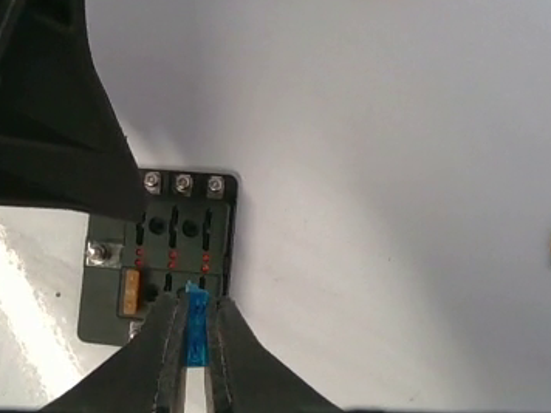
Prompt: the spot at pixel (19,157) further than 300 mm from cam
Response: No

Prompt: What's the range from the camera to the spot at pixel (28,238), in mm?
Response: Roughly 290 mm

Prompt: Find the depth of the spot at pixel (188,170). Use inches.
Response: Roughly 11.5 in

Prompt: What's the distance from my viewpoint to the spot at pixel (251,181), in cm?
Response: Roughly 29.1 cm

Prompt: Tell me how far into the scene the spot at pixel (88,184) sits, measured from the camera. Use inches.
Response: Roughly 8.3 in

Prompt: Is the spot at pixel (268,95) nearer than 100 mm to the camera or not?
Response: No

